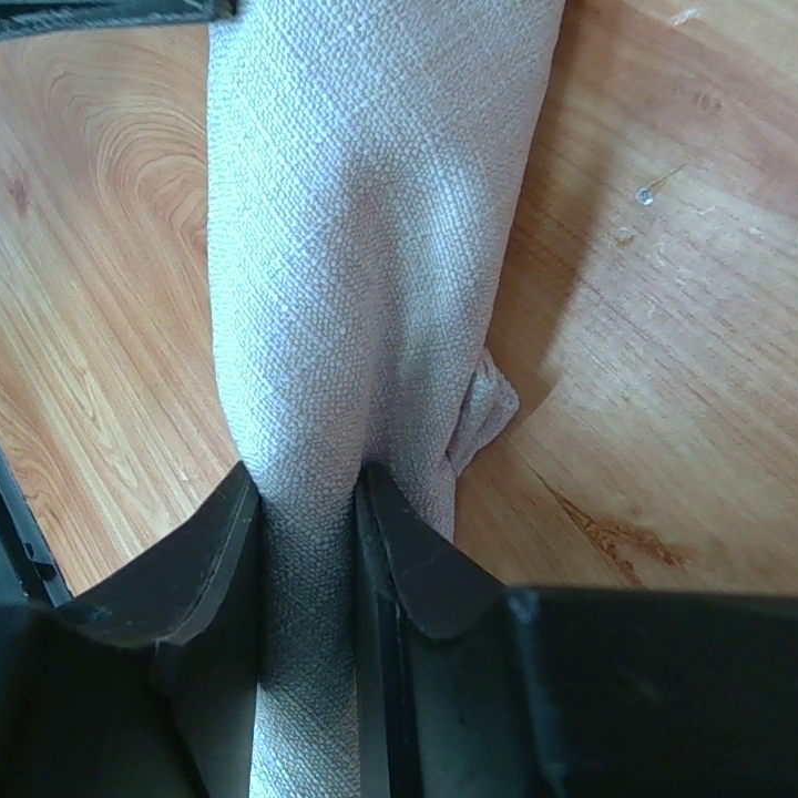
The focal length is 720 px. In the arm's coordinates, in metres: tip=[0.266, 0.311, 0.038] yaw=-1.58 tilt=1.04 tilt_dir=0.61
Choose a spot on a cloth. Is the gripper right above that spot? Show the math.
Cloth: at (356, 251)
Spot straight below the gripper: (382, 461)
Offset right in the picture ~ 0.023 m (measured in the arm's xy plane; from this camera angle, the point appears left of the landing spot)
Offset up in the picture ~ 0.045 m
Picture right, in the arm's axes = (cos(yaw), sin(yaw)) = (cos(-1.58), sin(-1.58)) = (-0.009, -1.000)
Picture up, in the arm's axes = (-sin(yaw), cos(yaw)) = (1.000, -0.009)
Move = offset right * picture right + offset up * picture up = 0.023 * (-0.009, -1.000) + 0.045 * (1.000, -0.009) = (0.045, -0.023) m
New position = tip + move = (0.266, 0.311) + (0.045, -0.023) = (0.311, 0.288) m
Length of the move = sqrt(0.045**2 + (-0.023)**2) = 0.051 m
Lined up (within 0.02 m)? 0.051 >= 0.02, so no
